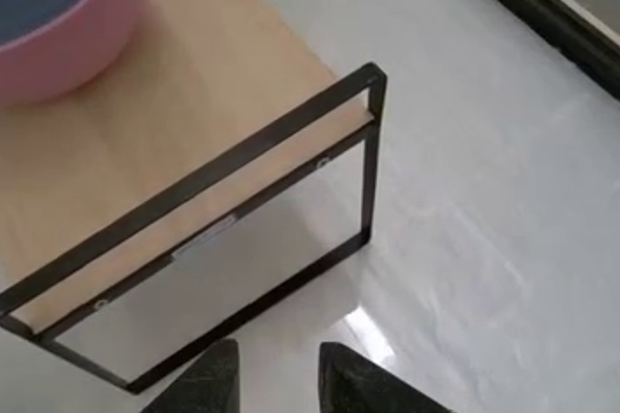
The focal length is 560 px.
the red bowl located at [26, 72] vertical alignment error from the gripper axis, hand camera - up 48 millimeters
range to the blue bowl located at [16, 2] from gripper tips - 204 millimeters
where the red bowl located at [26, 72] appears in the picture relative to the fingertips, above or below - above
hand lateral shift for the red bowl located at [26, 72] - left 109 millimeters
